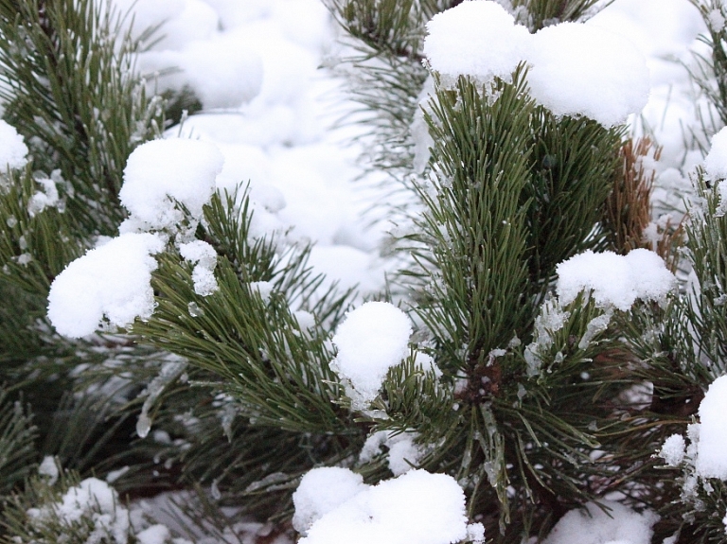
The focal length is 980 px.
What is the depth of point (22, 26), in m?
0.700
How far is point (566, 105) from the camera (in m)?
0.580
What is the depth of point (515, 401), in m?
0.650
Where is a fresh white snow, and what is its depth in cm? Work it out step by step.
Position in the image: (106, 286)
Edge pixels: (53, 325), (164, 242)
Size in pixels = sqrt((164 - 53)^2 + (325 - 242)^2) = 139 px
Physical size ≈ 8.0 cm
Distance from the camera = focal length * physical size / size in pixels = 980 * 8.0 / 139 = 56.4 cm
